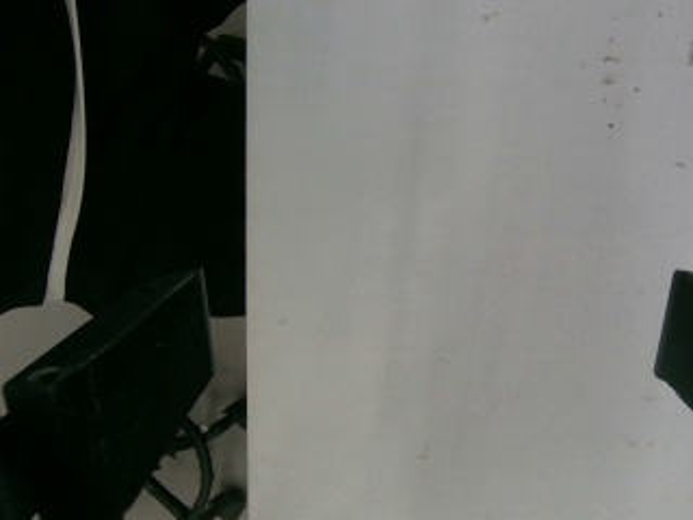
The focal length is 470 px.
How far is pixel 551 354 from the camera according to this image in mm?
244

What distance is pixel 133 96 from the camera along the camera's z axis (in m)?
0.350

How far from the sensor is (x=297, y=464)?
27.0cm

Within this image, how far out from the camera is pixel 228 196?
0.372m

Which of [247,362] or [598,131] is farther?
[247,362]

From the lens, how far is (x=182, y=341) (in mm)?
84

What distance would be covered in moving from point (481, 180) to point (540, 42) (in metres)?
0.074

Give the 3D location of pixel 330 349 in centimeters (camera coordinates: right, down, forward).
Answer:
(-0.8, 4.9, 25.9)

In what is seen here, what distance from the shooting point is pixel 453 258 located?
244mm

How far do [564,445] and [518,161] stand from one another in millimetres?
157

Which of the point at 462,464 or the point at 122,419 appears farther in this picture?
the point at 462,464

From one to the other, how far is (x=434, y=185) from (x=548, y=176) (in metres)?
0.059

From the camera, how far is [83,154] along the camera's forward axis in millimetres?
329

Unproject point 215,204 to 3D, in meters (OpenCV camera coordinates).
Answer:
(-0.099, -0.042, 0.369)

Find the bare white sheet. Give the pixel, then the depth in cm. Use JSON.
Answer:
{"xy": [473, 271], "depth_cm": 24.4}

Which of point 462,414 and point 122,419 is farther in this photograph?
point 462,414

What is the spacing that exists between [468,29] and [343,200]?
106mm

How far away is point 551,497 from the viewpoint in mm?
254
